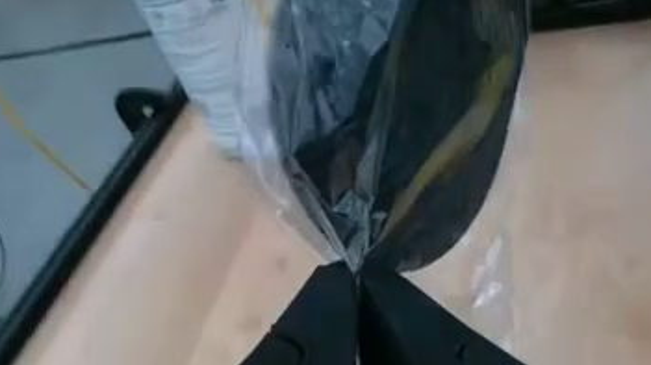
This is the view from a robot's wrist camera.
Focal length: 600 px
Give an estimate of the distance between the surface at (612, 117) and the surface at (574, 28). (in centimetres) 12 cm.
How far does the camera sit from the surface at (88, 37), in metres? 3.21 m.
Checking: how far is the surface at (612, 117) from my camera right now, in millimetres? 439 mm.
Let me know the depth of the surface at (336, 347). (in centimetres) 7 cm.
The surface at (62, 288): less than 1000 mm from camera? Yes.
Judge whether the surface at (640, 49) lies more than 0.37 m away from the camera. Yes.
